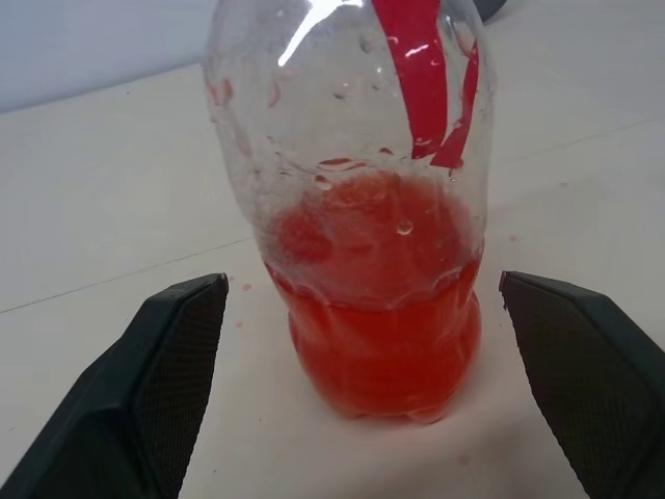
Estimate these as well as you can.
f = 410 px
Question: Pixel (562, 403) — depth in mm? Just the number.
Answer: 75

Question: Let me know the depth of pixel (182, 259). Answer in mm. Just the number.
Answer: 232

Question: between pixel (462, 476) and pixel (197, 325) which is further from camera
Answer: pixel (462, 476)

